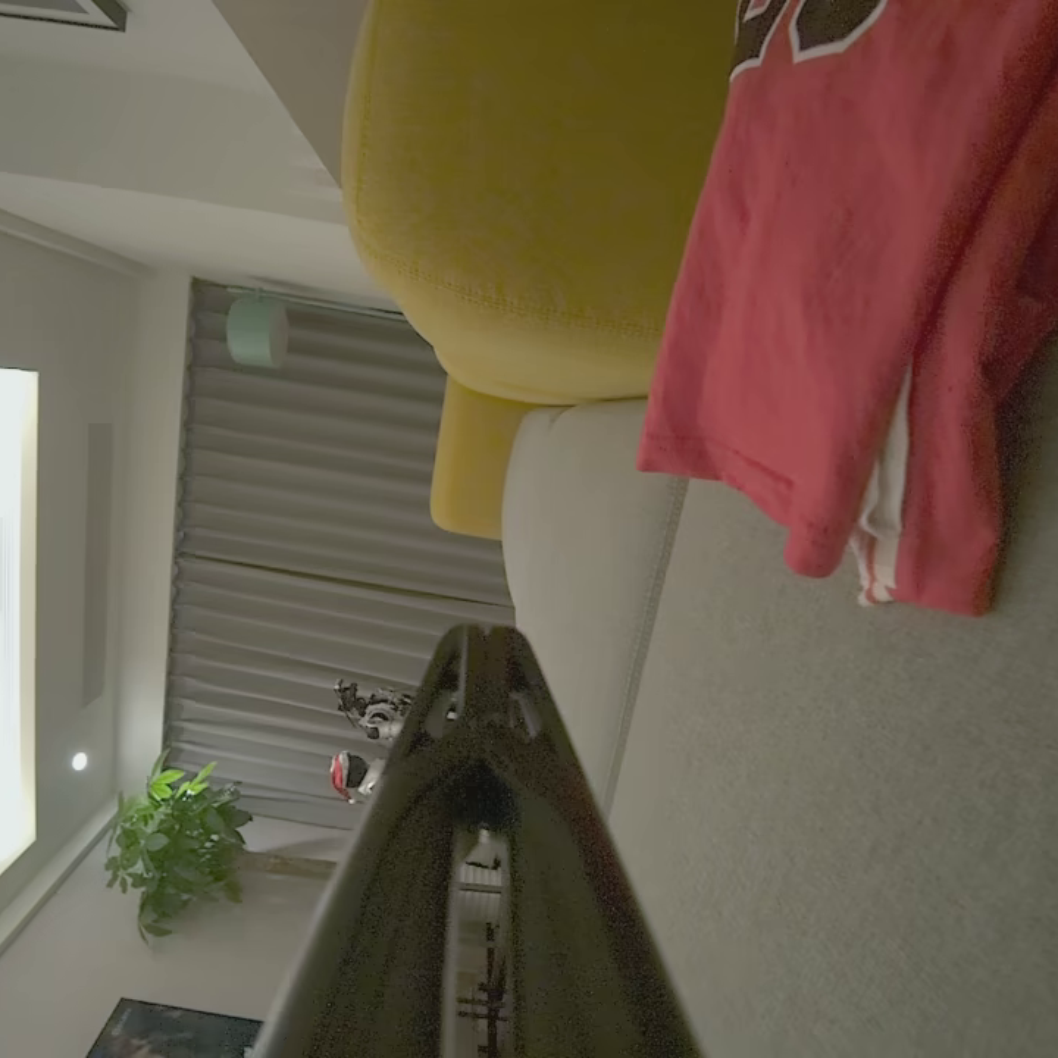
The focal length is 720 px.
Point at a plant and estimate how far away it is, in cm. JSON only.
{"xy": [174, 847], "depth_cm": 340.6}
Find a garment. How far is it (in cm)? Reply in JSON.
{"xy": [944, 130], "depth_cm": 16.7}
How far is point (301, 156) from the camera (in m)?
1.750
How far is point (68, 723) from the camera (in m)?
3.709
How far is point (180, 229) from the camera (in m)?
2.305
